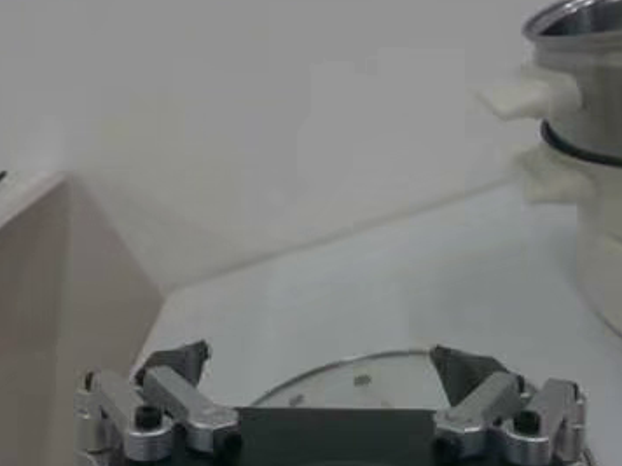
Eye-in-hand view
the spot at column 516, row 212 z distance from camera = 63.0 cm
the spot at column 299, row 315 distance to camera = 59.9 cm
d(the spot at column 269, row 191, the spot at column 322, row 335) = 23.8 cm
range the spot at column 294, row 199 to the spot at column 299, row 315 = 17.9 cm
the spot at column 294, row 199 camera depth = 72.6 cm
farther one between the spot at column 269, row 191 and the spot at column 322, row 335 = the spot at column 269, row 191
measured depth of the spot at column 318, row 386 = 48.0 cm
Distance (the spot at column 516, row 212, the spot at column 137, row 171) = 45.4 cm
